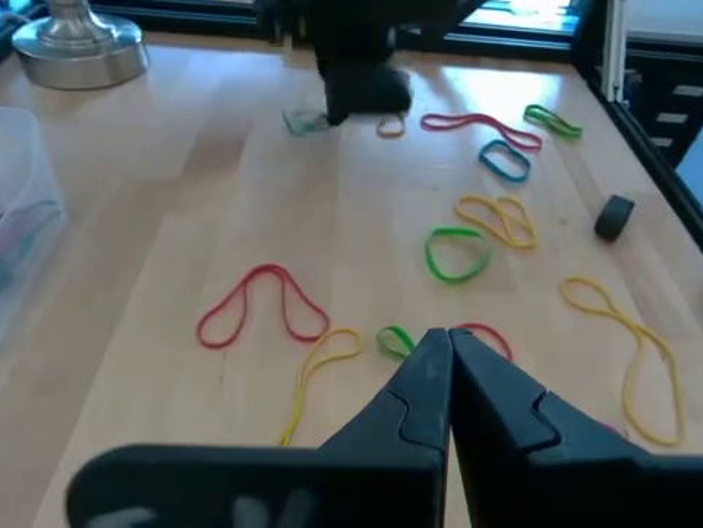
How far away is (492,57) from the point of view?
656 millimetres

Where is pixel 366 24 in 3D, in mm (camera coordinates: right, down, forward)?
(12, -186, 370)

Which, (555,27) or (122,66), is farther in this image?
(555,27)

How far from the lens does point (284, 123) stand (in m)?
0.51

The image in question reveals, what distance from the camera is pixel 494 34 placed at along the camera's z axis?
671mm

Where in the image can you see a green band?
(396, 342)

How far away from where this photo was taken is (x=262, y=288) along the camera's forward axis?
0.35 metres

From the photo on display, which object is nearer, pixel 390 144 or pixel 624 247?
pixel 624 247

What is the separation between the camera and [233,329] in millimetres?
324

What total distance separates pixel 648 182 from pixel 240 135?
42.2 centimetres

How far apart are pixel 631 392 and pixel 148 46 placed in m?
0.64

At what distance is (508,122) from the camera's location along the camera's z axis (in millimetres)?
537

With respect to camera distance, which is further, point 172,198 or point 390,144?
point 390,144

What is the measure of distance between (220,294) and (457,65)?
469 millimetres

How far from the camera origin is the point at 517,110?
55.7 cm

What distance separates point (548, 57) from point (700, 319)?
1.521 ft

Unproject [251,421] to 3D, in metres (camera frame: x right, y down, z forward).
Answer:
(-0.058, 0.092, 0.280)

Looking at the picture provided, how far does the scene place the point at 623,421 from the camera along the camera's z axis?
28.5 cm
